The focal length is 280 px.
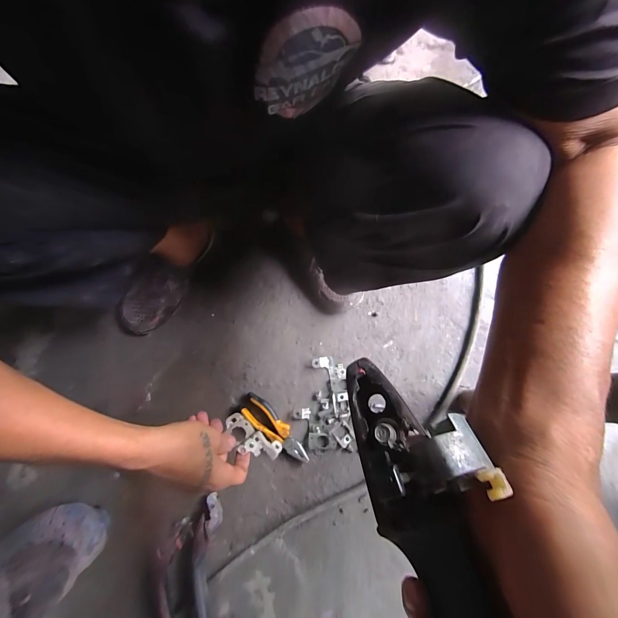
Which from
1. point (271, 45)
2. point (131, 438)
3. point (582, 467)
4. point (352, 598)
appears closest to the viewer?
point (582, 467)

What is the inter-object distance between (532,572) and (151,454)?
29.0 centimetres

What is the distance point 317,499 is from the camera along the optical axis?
1.671ft

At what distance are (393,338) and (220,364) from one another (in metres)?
0.358

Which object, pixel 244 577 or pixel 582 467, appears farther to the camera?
pixel 244 577

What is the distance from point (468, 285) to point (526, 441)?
1.715 ft

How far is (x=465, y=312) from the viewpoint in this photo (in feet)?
1.899

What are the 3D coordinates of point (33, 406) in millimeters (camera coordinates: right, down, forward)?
(-223, 79, 227)

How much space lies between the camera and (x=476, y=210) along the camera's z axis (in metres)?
0.190

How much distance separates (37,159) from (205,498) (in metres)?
0.529

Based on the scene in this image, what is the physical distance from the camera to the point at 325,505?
504mm

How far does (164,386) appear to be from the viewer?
566mm

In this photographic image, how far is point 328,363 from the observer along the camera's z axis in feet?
1.864

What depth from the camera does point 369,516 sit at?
49.4 centimetres

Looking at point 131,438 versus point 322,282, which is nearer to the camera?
point 131,438

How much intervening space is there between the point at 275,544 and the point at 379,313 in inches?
18.05

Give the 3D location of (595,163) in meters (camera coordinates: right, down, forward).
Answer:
(0.194, -0.098, 0.190)

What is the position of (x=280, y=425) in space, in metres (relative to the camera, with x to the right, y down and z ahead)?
(-0.052, 0.218, 0.526)

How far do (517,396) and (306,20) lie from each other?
244 mm

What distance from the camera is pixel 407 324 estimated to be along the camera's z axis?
58.2 centimetres

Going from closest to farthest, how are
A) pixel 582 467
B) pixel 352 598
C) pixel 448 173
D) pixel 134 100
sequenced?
pixel 582 467, pixel 448 173, pixel 134 100, pixel 352 598

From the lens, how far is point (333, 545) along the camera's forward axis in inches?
19.17

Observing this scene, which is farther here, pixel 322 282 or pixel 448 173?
pixel 322 282
